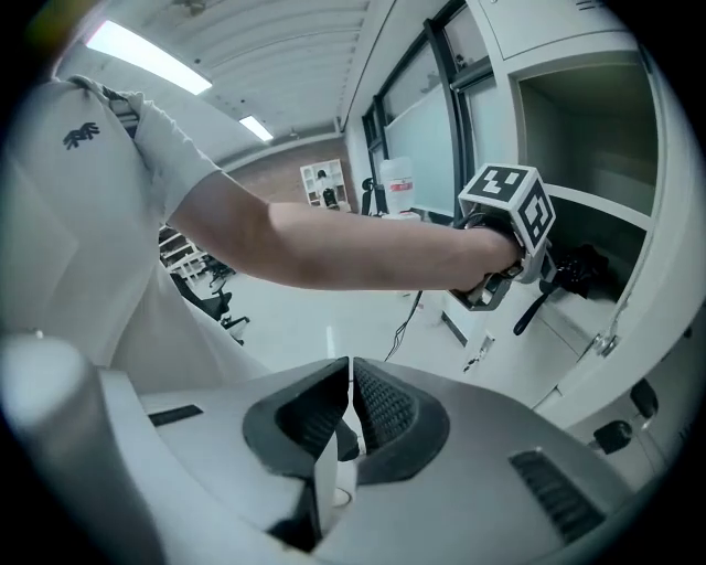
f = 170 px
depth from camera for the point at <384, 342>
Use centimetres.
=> 135.9 centimetres.
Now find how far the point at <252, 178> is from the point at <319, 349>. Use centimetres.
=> 483.5 centimetres.
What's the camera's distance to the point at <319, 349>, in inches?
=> 55.8 inches.
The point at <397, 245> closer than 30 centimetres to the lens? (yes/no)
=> Yes.
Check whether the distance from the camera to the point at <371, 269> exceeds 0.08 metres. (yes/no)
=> Yes.
